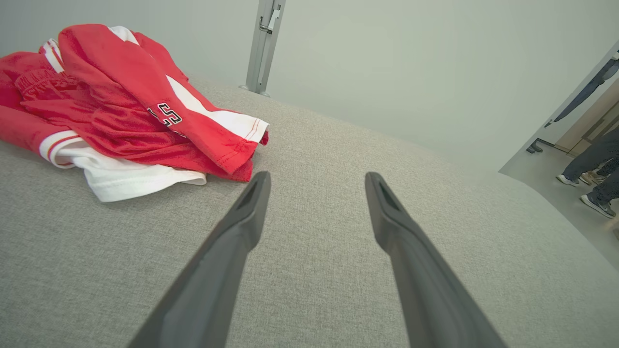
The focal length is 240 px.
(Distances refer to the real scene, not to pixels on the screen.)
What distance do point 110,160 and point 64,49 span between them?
121mm

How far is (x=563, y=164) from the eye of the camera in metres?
1.99

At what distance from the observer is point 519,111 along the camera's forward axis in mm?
726

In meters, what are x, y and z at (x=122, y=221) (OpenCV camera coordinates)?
(-0.150, 0.044, 0.185)

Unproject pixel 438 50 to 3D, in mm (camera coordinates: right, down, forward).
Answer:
(363, -327, 646)

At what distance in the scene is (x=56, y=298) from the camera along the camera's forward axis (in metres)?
0.14

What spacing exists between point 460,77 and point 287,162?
66.6 centimetres

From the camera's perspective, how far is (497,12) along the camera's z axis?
58.1 cm

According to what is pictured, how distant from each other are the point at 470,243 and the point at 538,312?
3.77 inches

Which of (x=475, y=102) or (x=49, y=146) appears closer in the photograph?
(x=49, y=146)

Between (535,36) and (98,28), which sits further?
(535,36)

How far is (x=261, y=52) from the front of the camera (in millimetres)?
675

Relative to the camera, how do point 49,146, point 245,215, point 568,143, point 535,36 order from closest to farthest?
1. point 245,215
2. point 49,146
3. point 535,36
4. point 568,143

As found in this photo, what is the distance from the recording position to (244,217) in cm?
7.6

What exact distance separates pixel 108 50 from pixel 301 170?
23.4cm

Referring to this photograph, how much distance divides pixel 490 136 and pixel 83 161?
1.00 m

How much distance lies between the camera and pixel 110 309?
0.15 metres

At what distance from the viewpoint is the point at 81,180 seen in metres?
0.20

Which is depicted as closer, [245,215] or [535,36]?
[245,215]

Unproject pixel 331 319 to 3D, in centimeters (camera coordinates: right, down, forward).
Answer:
(1.8, 12.0, 18.4)

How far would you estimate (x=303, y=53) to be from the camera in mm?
676

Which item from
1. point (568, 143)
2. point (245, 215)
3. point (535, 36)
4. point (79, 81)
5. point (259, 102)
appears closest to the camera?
point (245, 215)

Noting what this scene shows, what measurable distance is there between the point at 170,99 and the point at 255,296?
7.43 inches
